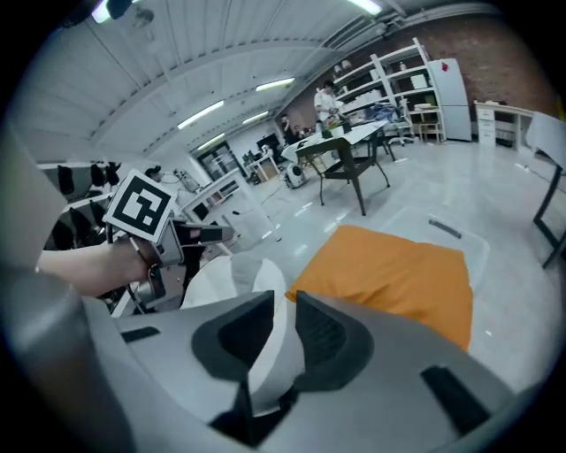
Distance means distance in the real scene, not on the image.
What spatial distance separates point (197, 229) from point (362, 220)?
1.170 m

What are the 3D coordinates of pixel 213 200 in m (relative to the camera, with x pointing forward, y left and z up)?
(1.635, 0.975, 0.357)

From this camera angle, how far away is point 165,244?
0.123 m

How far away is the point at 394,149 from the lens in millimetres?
1923

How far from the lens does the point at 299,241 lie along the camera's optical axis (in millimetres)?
1237

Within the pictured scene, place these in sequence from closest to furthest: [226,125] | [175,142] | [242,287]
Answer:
[242,287]
[175,142]
[226,125]

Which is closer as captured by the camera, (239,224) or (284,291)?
(284,291)

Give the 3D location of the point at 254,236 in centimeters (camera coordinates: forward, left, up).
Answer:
(171.5, 42.3, -12.5)

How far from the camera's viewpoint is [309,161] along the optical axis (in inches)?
49.99

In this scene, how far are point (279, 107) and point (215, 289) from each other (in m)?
7.118

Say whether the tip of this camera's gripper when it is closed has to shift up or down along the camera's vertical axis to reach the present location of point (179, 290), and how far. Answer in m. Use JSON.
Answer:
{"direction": "down", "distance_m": 0.036}

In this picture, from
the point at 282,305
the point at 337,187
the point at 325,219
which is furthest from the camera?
the point at 337,187

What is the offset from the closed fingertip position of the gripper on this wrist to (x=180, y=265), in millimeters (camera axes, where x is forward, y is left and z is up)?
(48, 141, -1)

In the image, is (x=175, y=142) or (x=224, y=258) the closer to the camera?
(x=224, y=258)

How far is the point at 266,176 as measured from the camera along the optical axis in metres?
4.558

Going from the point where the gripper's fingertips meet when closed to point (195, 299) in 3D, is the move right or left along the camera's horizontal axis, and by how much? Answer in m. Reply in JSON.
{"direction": "left", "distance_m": 0.636}

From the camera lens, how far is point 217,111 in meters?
3.185

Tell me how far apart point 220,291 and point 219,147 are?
237.78 inches

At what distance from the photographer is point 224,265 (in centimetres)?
88.0

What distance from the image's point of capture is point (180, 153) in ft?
12.175

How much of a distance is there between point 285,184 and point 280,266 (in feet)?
7.758

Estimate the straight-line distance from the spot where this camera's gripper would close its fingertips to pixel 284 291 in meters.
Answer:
0.525

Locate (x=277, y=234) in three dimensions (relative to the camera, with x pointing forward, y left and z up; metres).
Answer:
(1.354, 0.095, -0.070)

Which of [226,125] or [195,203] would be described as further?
[226,125]

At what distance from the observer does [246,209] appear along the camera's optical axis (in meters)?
2.912

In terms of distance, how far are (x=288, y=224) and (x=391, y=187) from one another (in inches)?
48.36

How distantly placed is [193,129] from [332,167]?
4.942 meters
